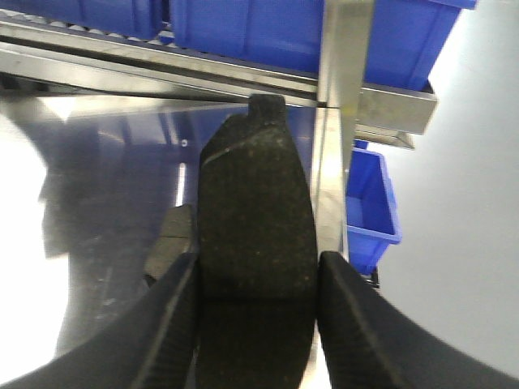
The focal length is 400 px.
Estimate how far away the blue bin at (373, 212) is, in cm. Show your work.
Actual span ~ 37.1 cm
Opposite edges: (371, 152), (375, 267)
Span in pixels = sqrt((375 - 371)**2 + (267 - 152)**2) = 115 px
Depth = focal length * actual span / span in pixels = 400 * 37.1 / 115 = 129.0 cm
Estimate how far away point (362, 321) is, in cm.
8.0
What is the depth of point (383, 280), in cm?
132.8
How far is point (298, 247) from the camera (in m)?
0.115
